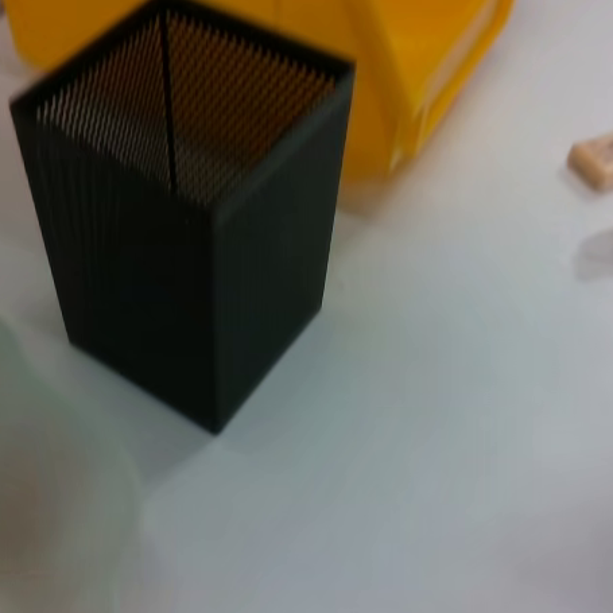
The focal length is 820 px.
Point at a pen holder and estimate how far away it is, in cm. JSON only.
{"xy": [206, 256], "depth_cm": 21.7}
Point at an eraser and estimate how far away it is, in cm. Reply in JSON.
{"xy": [608, 159], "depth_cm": 35.1}
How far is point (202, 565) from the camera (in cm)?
26.3
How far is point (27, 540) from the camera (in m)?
0.26
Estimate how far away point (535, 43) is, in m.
0.42
